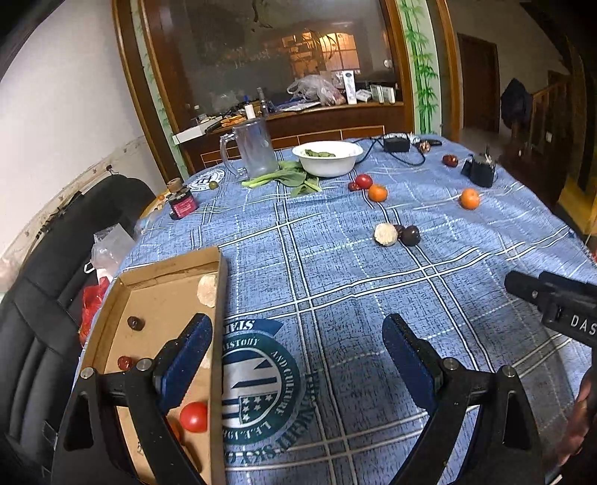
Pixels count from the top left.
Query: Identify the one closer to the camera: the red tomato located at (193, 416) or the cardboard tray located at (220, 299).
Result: It looks like the red tomato is nearer.
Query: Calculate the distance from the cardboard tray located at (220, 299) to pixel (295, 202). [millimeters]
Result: approx 207 millimetres
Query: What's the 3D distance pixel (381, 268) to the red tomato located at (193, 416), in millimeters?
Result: ~248 millimetres
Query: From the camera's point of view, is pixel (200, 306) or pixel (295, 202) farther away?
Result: My answer is pixel (295, 202).
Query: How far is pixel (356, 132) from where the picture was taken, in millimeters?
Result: About 900 millimetres.
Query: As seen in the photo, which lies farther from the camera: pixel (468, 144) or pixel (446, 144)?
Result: Pixel (468, 144), it's more distant.
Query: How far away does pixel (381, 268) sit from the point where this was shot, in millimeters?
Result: 256 millimetres.
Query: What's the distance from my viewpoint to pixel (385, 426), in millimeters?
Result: Maybe 131 millimetres.
